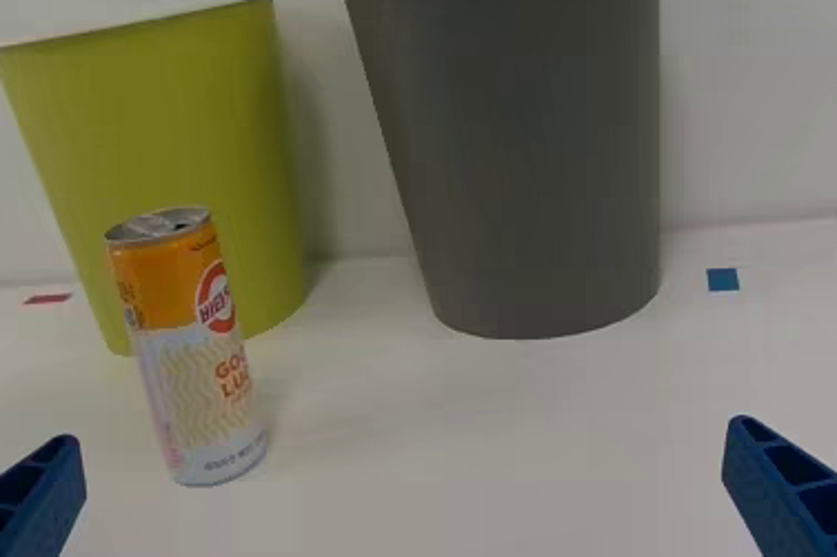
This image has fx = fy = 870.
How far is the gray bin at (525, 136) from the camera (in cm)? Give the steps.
Actual span ≈ 16.3 cm
Opposite edges: (394, 169), (657, 126)
Span in the image = √((657 - 394)² + (169 - 126)²) = 266 px
Distance = focal length · actual span / span in the image = 870 · 16.3 / 266 = 53.3 cm
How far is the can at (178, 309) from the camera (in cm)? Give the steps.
Actual span ≈ 13.9 cm
Opposite edges: (154, 211), (222, 480)
Span in the image = √((222 - 154)² + (480 - 211)²) = 277 px
Distance = focal length · actual span / span in the image = 870 · 13.9 / 277 = 43.7 cm
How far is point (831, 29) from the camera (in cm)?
61.3
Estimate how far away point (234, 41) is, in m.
0.562
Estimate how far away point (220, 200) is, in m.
0.581
